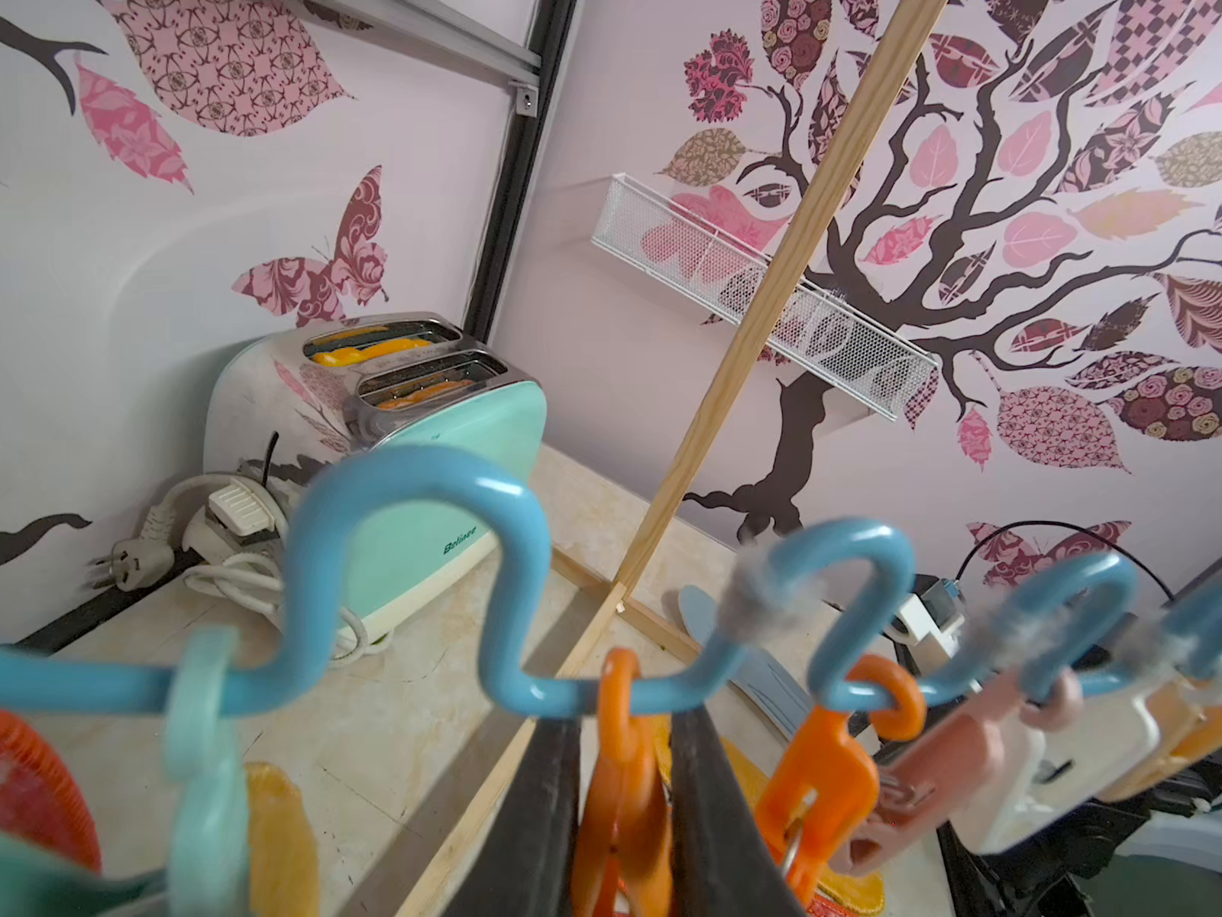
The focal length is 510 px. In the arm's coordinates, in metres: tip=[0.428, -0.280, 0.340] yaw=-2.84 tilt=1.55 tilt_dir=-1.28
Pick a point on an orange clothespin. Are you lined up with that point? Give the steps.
Orange clothespin: at (626, 800)
Spot straight below the gripper: (616, 728)
Gap right in the picture ≈ -0.001 m
Gap up in the picture ≈ -0.017 m
Picture right, in the arm's axes = (cos(yaw), sin(yaw)) = (cos(-2.84), sin(-2.84)) = (-0.955, -0.297)
Picture up, in the arm's axes = (-sin(yaw), cos(yaw)) = (0.297, -0.955)
Move = gap right × picture right + gap up × picture up = -0.001 × (-0.955, -0.297) + (-0.017) × (0.297, -0.955) = (-0.004, 0.017) m
New position = tip + move = (0.428, -0.280) + (-0.004, 0.017) = (0.424, -0.263) m
Distance to move = √((-0.004)² + 0.017²) = 0.017 m
Lined up (within 0.02 m)? 0.017 < 0.02, so yes
